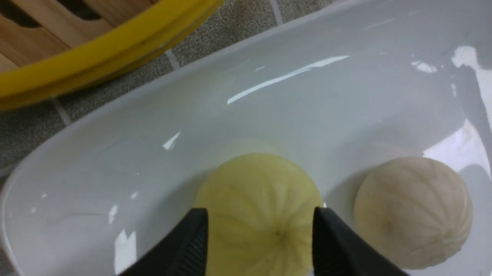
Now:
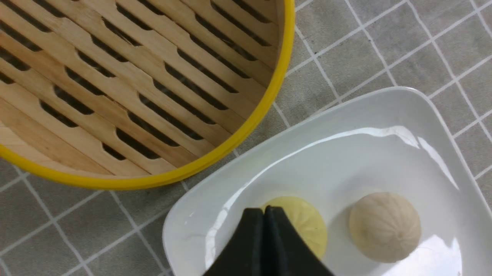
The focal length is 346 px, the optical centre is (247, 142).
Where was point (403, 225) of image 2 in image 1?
[454, 219]
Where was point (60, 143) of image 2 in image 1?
out of view
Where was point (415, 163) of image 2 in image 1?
[467, 113]
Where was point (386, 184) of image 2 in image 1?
[418, 143]
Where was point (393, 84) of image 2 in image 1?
out of view
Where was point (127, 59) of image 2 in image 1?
out of view
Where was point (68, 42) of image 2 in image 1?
out of view
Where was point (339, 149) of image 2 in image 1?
[358, 77]
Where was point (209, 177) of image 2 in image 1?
[109, 106]
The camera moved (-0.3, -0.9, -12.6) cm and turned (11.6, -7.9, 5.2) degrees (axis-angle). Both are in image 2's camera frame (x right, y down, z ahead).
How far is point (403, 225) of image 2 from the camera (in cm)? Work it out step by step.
In image 1: (454, 219)
Lens distortion: small
With the camera's turn undone = (454, 219) rotated by (-11.6, 7.9, -5.2) degrees = (554, 284)
Disparity in x = 554 − 403 = 151 px
Pixels from centre = 554 − 247 = 307 px
Depth = (focal length × move right − pixels from centre × move ahead) / disparity = (346 × (-0.3) − 307 × (-12.6)) / 151 = (-103.8 − (-3868.2)) / 151 = 3764.4 / 151 = 24.9 cm
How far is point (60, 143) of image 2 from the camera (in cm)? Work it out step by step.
In image 1: out of view, so can't triangulate
Depth ≈ 23.1 cm
